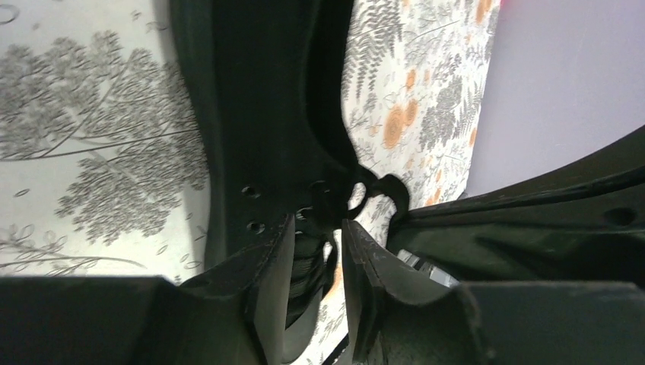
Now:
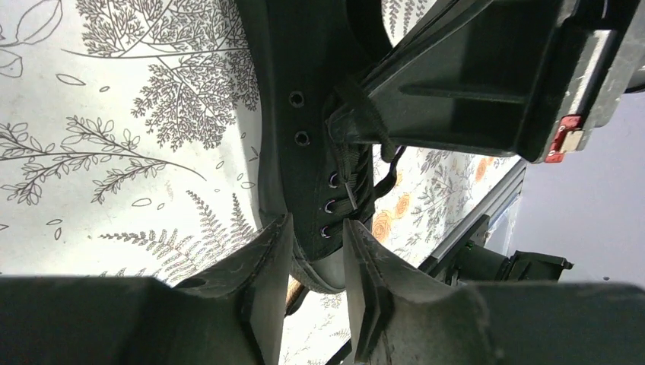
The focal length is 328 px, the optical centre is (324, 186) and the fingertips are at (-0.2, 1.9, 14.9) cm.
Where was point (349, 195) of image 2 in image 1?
[304, 277]
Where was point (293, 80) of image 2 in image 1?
[246, 170]
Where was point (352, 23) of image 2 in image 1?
[313, 129]
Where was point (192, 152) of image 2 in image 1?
[130, 242]
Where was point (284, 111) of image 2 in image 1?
[234, 195]
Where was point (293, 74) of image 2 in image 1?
[247, 164]
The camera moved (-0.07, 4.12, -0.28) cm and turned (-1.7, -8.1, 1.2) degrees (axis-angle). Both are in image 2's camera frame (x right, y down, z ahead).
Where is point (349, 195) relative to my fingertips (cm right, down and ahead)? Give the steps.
Same point in image 1: (304, 277)
Lens distortion: small
Corrected for the turn = (304, 277) rotated by (1.7, 8.1, -1.2) degrees = (352, 267)
Parallax in y = 267 - 195 = 72 px
Pixels from centre = 267 - 186 = 81 px
Depth = (focal length * move down - pixels from centre * move ahead) / parallax = (328 * 4.12 - 81 * (-0.28)) / 72 = (1351.36 - (-22.68)) / 72 = 1374.04 / 72 = 19.1 cm
Right of the camera = (x - centre x) * depth / focal length = (349 - 324) * 19.1 / 328 = 1.5 cm
Down from the camera = (y - centre y) * depth / focal length = (195 - 186) * 19.1 / 328 = 0.5 cm
From the fingertips = (right, down, depth) - fingertips = (1.5, 0.5, 19.1) - (-0.2, 1.9, 14.9) = (1.7, -1.4, 4.2) cm
Between the fingers? no
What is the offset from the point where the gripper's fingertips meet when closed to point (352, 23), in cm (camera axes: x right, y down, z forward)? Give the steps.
Same point in image 1: (313, 129)
Lens distortion: small
Corrected for the turn = (313, 129) rotated by (1.7, 8.1, -1.2) degrees = (358, 118)
Parallax in y = 118 - 23 = 95 px
Pixels from centre = 118 - 186 = -68 px
Depth = (focal length * move down - pixels from centre * move ahead) / parallax = (328 * 4.12 - (-68) * (-0.28)) / 95 = (1351.36 - 19.04) / 95 = 1332.32 / 95 = 14.0 cm
Right of the camera = (x - centre x) * depth / focal length = (352 - 324) * 14.0 / 328 = 1.2 cm
Down from the camera = (y - centre y) * depth / focal length = (23 - 186) * 14.0 / 328 = -7.0 cm
From the fingertips = (right, down, depth) - fingertips = (1.2, -7.0, 14.0) - (-0.2, 1.9, 14.9) = (1.4, -8.9, -0.9) cm
Between the fingers? no
